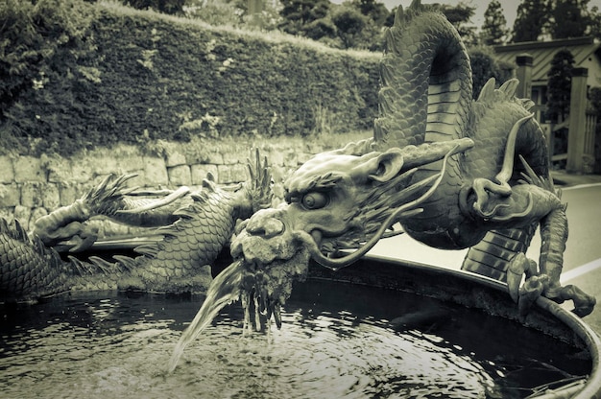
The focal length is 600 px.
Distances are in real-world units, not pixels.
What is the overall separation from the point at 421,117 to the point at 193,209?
68.0 inches

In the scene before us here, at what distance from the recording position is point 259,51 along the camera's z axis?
9.89 m

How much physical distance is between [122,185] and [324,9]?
1158cm

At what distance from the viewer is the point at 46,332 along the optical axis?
10.4ft

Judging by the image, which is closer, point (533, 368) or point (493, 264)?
point (533, 368)

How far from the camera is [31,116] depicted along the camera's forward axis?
24.0ft

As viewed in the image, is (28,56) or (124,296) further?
(28,56)

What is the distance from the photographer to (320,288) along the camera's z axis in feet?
13.5

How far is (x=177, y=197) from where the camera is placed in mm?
4316

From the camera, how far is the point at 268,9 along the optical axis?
14.6 m

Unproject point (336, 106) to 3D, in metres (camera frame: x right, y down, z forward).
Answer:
(0.68, -1.75, 11.41)

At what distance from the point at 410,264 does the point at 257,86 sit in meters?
6.65

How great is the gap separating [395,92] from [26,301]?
8.23 feet

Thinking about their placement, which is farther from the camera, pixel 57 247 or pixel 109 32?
pixel 109 32

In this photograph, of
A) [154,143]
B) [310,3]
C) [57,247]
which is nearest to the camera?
[57,247]

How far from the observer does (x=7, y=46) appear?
7.00 m

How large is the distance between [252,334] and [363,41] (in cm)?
1269

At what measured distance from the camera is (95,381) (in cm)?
256

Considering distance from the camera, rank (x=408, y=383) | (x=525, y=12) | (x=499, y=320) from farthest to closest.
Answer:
(x=525, y=12), (x=499, y=320), (x=408, y=383)

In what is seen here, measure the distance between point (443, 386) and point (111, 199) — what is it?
2499 mm

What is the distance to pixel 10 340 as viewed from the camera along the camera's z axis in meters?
3.02

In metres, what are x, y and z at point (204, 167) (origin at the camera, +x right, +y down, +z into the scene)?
(-1.48, -0.50, 9.34)

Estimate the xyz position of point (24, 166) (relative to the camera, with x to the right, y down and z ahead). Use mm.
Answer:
(-3347, -402, 7316)
